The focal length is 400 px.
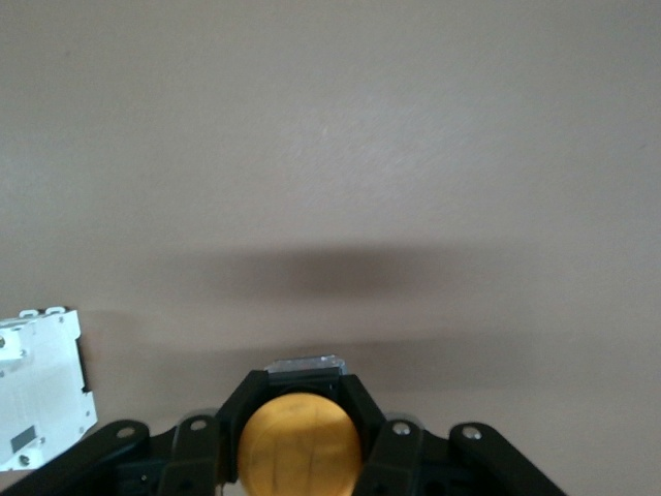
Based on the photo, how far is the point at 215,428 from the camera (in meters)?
0.112

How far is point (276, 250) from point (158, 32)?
0.458ft

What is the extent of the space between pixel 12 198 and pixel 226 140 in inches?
5.38

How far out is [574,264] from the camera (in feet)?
0.733

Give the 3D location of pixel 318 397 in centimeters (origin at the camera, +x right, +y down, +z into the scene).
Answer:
(-0.5, 4.7, 12.8)

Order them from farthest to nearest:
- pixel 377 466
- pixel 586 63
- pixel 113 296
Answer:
pixel 113 296 > pixel 586 63 > pixel 377 466

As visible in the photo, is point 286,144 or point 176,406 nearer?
point 286,144

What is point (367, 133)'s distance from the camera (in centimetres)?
22.2

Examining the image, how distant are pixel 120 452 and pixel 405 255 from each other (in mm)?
166

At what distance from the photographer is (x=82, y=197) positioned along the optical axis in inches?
9.28

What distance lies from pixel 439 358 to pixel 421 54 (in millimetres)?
171

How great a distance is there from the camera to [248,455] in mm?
118

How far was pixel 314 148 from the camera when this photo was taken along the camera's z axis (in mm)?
225

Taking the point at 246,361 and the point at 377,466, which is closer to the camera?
the point at 377,466

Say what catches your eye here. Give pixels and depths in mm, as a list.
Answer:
- yellow cap [301,443]: 119 mm

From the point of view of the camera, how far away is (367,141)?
22.3 cm

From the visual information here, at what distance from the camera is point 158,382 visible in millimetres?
246

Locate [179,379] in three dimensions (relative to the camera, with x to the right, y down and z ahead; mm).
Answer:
(-95, 80, 245)
